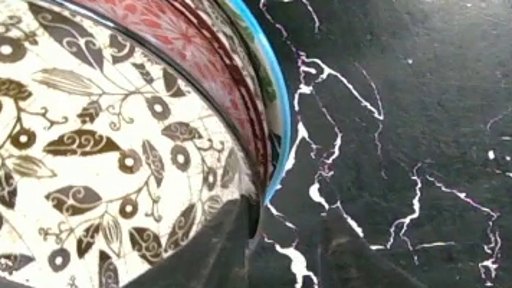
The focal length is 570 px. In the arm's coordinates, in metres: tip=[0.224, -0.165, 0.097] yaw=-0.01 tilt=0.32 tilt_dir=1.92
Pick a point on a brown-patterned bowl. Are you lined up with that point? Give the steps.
Brown-patterned bowl: pixel (15, 127)
Where the gripper would land: (312, 76)
Offset right in the picture ≈ -0.094 m
Offset up in the picture ≈ -0.001 m
Picture right, in the arm's axes = (cos(yaw), sin(yaw)) = (cos(-0.01), sin(-0.01)) = (1.000, -0.010)
Picture up, in the arm's axes = (-sin(yaw), cos(yaw)) = (0.010, 1.000)
Move = offset right × picture right + offset up × picture up = -0.094 × (1.000, -0.010) + (-0.001) × (0.010, 1.000) = (-0.094, 0.000) m
Goal = tip + move = (0.224, -0.165) + (-0.094, 0.000) = (0.130, -0.165) m
Length of the move = √((-0.094)² + 0.000²) = 0.094 m
Lined up (within 0.02 m)? 0.094 ≥ 0.02, so no
